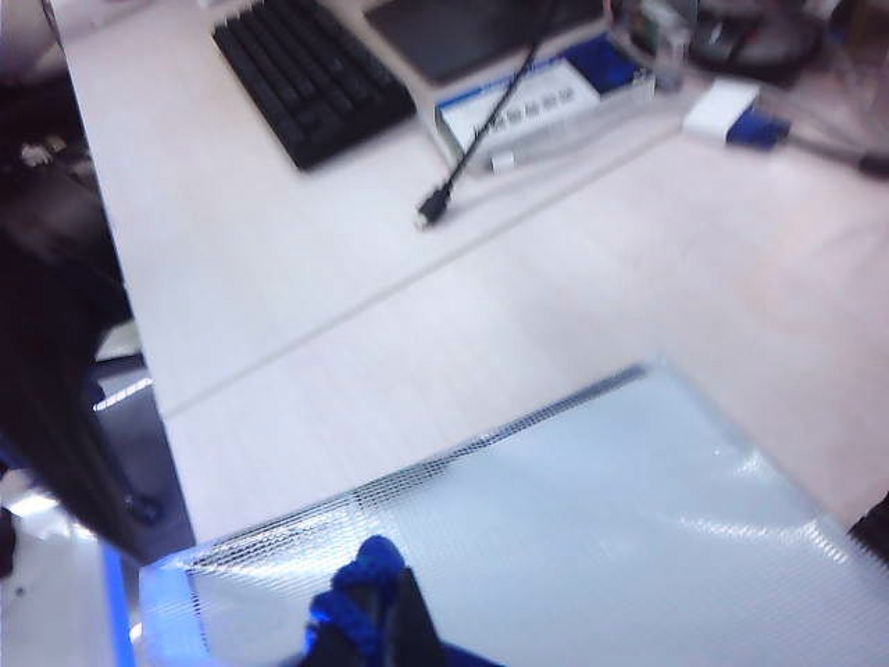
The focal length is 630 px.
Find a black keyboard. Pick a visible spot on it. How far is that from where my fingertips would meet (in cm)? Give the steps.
Where the fingertips would meet: at (393, 577), depth ≈ 9.6 cm
Black keyboard: at (322, 91), depth ≈ 66.9 cm
Ahead = object depth − fingertip depth = 66.9 − 9.6 = 57.3 cm
Right of the fingertips ≈ -12.8 cm
Down from the fingertips ≈ -29.1 cm
Straight-line distance = √(ahead² + right² + down²) = √(57.3² + (-12.8)² + (-29.1)²) = 65.5 cm
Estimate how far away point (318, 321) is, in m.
0.51
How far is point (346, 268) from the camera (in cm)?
54.0
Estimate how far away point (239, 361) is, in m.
0.50
